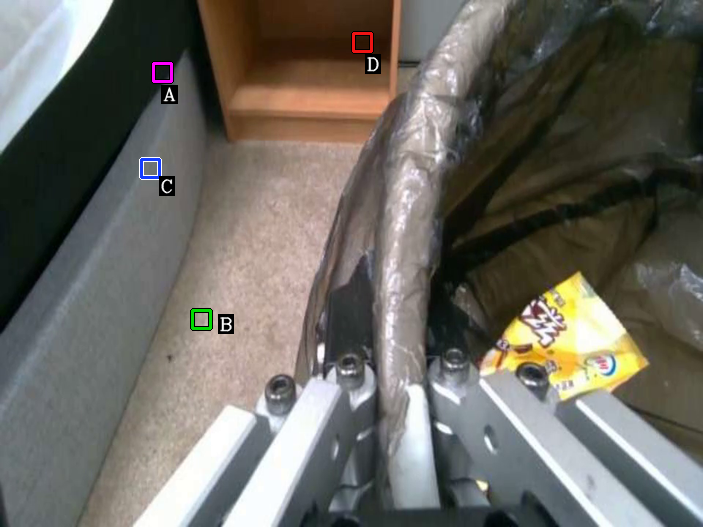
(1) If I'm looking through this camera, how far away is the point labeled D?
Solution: 101.5 cm
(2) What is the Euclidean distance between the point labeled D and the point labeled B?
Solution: 73.5 cm
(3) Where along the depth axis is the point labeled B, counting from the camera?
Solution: 62.6 cm
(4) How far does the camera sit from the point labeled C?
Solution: 58.0 cm
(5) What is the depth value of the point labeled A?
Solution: 64.1 cm
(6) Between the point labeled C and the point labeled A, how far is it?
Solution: 15.7 cm
